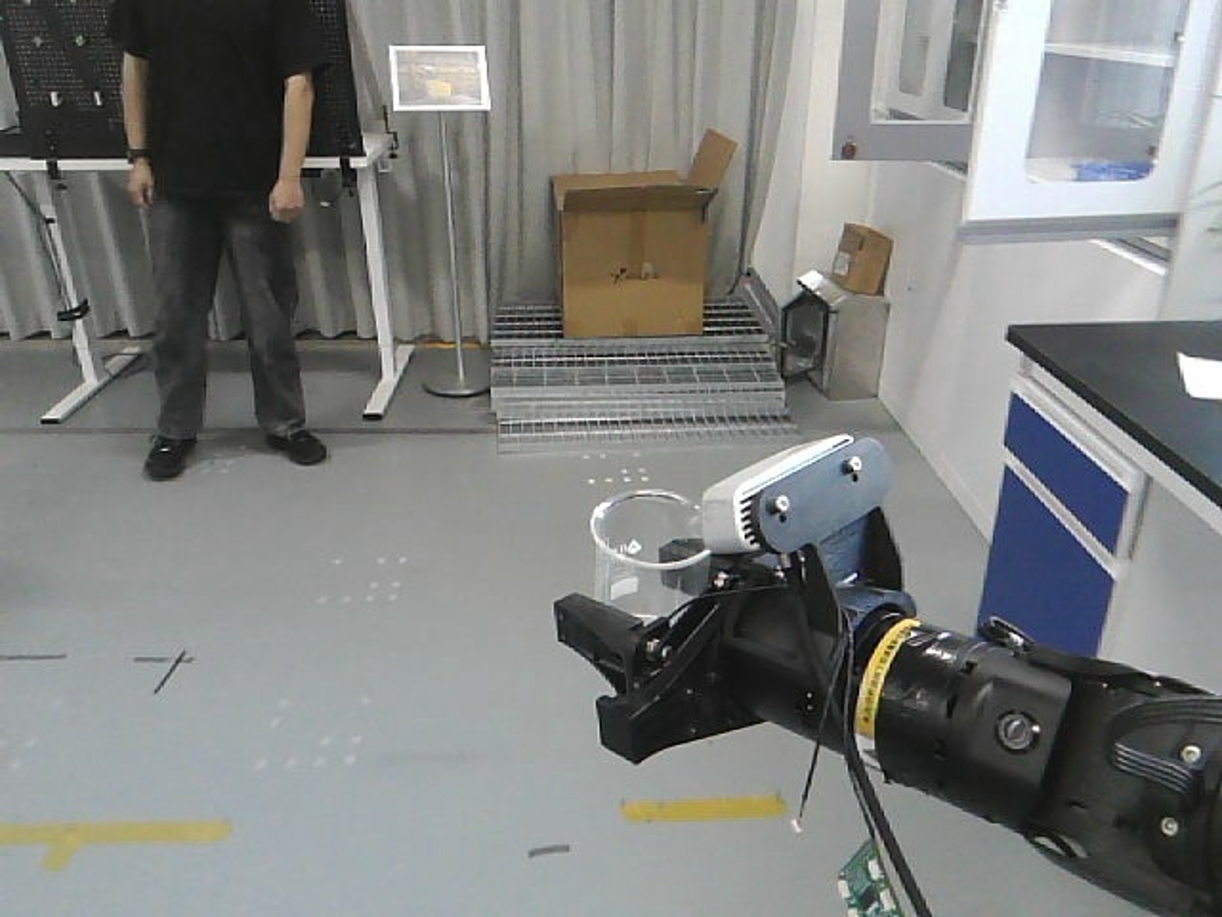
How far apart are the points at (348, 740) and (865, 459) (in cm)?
170.7
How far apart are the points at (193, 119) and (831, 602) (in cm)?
260.7
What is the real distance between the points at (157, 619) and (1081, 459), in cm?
193.7
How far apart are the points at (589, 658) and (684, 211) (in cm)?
286.9
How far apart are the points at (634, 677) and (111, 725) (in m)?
1.85
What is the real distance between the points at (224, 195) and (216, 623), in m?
1.15
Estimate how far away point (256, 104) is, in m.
2.49
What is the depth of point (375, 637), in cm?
214.0
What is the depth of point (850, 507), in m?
0.35
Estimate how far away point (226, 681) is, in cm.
204.4
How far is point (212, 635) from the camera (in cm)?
216.8
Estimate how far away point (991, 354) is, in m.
2.39
